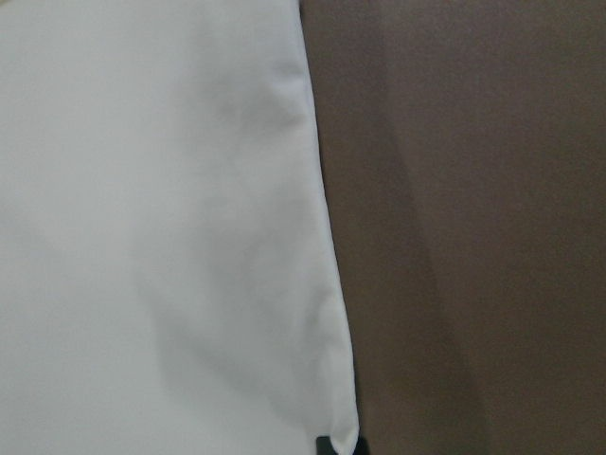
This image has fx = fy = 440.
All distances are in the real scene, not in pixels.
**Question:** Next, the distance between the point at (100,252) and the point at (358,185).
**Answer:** Best guess: 121 mm.

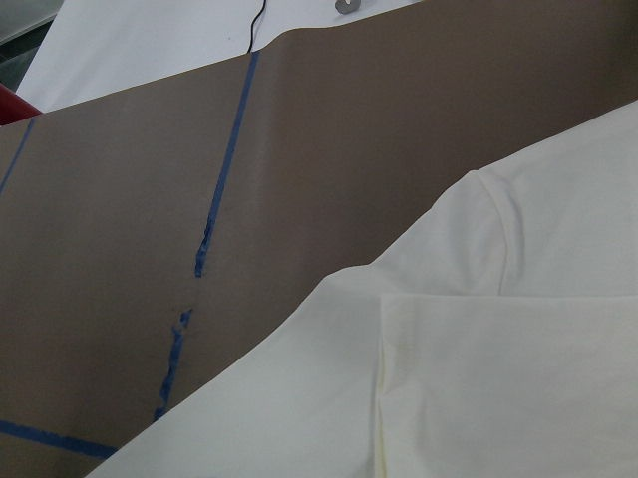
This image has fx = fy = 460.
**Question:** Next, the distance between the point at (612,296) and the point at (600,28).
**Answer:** Best guess: 195 mm.

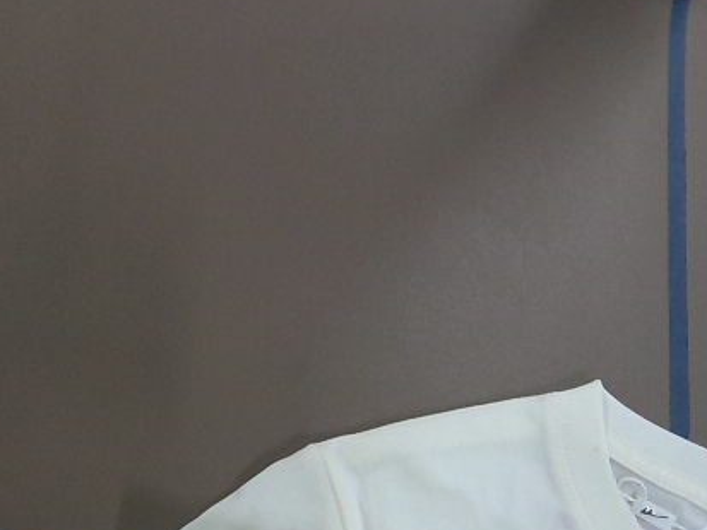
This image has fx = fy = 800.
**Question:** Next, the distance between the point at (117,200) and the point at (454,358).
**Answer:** Best guess: 158 mm.

